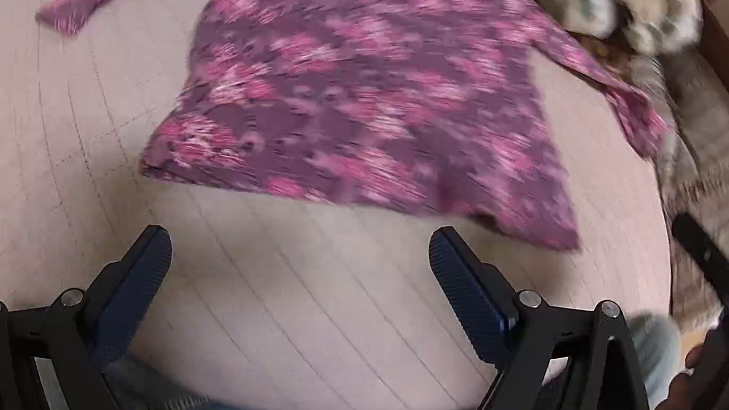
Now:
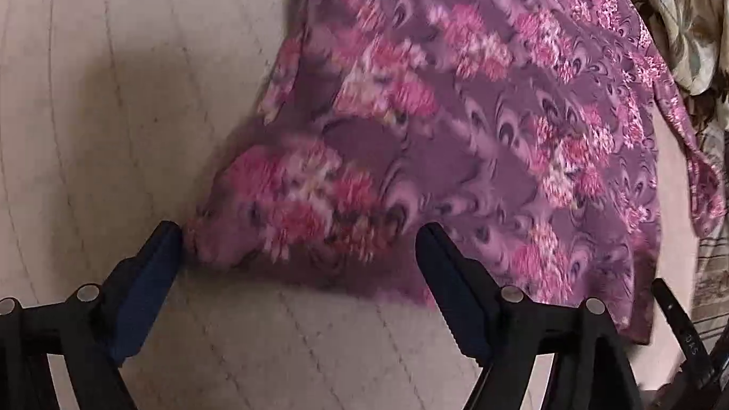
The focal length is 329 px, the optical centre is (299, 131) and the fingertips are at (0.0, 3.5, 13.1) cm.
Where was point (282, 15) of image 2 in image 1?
[187, 64]
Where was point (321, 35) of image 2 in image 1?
[199, 68]
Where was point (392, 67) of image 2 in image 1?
[246, 77]
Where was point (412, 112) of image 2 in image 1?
[257, 98]
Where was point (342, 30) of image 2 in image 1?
[210, 63]
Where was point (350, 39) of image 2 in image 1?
[214, 66]
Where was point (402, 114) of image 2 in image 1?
[251, 99]
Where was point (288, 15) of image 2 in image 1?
[189, 64]
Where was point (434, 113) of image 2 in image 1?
[271, 96]
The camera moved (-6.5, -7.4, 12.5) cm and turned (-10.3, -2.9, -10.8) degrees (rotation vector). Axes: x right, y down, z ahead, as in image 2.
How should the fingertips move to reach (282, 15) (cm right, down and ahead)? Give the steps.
In image 1: (187, 64)
Lens distortion: too large to triangulate
Depth by eye ≈ 15.0 cm
Right of the camera ≈ -0.9 cm
Down from the camera ≈ -5.5 cm
Offset = (right, down, depth) − fingertips = (-0.9, -5.5, 15.0) − (0.0, 3.5, 13.1) = (-0.9, -9.0, 1.9) cm
If I closed now, would that point be between the fingertips? no
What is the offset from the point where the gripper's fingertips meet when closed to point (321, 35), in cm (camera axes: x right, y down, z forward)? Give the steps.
In image 1: (199, 68)
Lens distortion: too large to triangulate
Depth by eye ≈ 13.9 cm
Right of the camera = (x − centre x) × depth / focal length = (321 − 299) × 13.9 / 329 = 0.9 cm
Down from the camera = (y − centre y) × depth / focal length = (35 − 131) × 13.9 / 329 = -4.1 cm
Offset = (right, down, depth) − fingertips = (0.9, -4.1, 13.9) − (0.0, 3.5, 13.1) = (0.9, -7.6, 0.8) cm
If I closed now, would that point be between the fingertips? no
